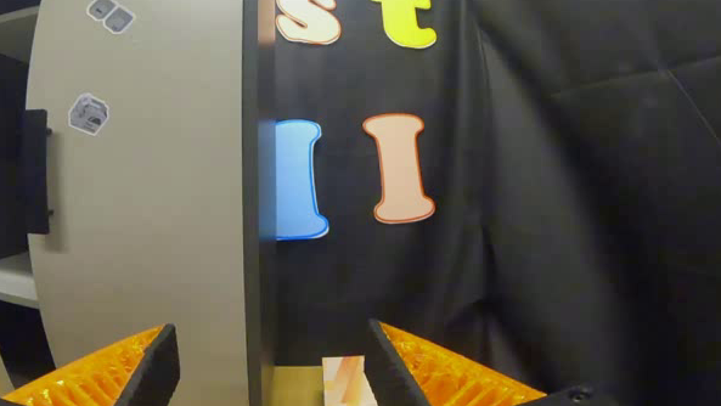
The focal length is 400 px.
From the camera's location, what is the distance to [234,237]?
383mm

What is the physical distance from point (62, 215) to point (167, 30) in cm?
25.8

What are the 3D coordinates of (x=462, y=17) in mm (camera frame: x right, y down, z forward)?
(370, -661, 1104)

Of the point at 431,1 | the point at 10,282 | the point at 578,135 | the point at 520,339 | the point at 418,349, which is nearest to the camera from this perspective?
the point at 418,349

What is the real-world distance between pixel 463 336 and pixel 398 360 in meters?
1.108

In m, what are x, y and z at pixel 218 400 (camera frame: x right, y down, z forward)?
(-0.159, 0.289, 0.406)

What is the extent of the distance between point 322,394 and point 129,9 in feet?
2.744

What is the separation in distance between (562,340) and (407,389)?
88.7 cm

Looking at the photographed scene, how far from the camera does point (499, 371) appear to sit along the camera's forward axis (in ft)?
3.184

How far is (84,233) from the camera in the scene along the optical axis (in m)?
0.333

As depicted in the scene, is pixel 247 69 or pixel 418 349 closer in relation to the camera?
pixel 418 349

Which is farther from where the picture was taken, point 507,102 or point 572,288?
point 507,102

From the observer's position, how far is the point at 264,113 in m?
0.421

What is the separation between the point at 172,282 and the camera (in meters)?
0.370

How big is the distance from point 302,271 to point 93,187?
66.1 cm

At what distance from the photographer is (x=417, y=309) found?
3.489 feet

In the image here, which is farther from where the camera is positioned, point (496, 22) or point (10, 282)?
point (496, 22)

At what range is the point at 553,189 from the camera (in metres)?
0.859

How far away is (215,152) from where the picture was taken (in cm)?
36.4

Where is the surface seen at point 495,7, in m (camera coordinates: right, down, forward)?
(0.444, -0.632, 0.978)

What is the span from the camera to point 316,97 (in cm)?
96.2

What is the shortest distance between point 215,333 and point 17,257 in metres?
0.522

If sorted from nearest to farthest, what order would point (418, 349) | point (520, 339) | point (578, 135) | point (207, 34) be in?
point (418, 349) → point (207, 34) → point (578, 135) → point (520, 339)
